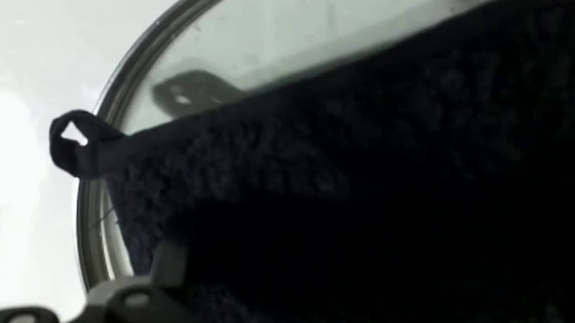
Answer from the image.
Is it the surface at 510,34 or the surface at 327,26 that's farther from the camera?
surface at 327,26

is the surface at 60,101 nearer to camera compared to the black pot holder located at 477,93
Answer yes or no.
No.

Which one is more distant from the lens: the surface at 122,33 or the surface at 559,78?
surface at 122,33

Range to the surface at 428,68 in m? No need to be exact. Leave out the unit.
0.16

Camera distance of the surface at 32,174 in m? No need to be exact. Leave out the unit.
0.23

